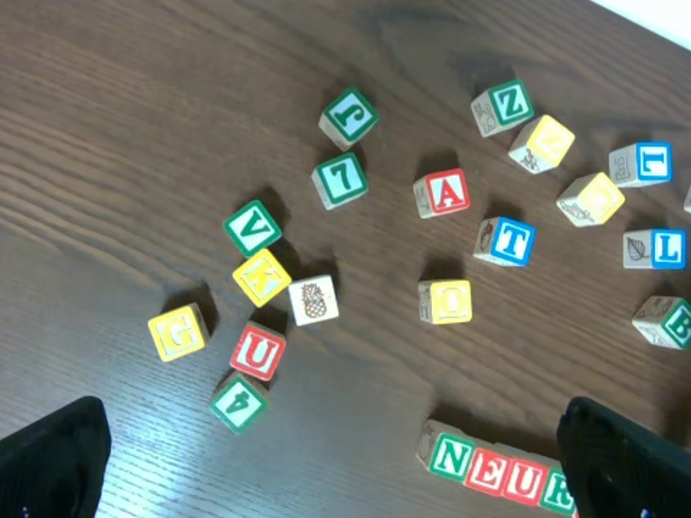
depth from camera for the spot at pixel (554,226)
In centimeters, please. Use a full sentence.
=> The z-distance from the camera to the spot at pixel (554,226) is 38.8 centimetres.
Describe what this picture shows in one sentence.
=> Colourful letter and number blocks are scattered over a dark wooden surface, with two black gripper fingers at the lower edges.
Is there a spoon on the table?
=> No, there isn't.
distance from camera to the spare cubes at (444,194)? In centimeters, please. Use a full sentence.
=> Looking through the camera, the spare cubes at (444,194) are about 34.1 centimetres away.
How far does the spot at pixel (580,223) lie from the point of view of this shot? In centimeters, please. Use a full sentence.
=> The camera is separated from the spot at pixel (580,223) by 38.3 centimetres.
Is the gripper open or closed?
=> The gripper is open, with its two fingers spread apart.
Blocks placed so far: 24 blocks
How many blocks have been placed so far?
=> So far, 24 blocks have been placed.
Depth reading at the spot at pixel (298,482)? In centimeters, please. Use a full sentence.
=> From where the picture was taken, the spot at pixel (298,482) is about 34.9 centimetres away.
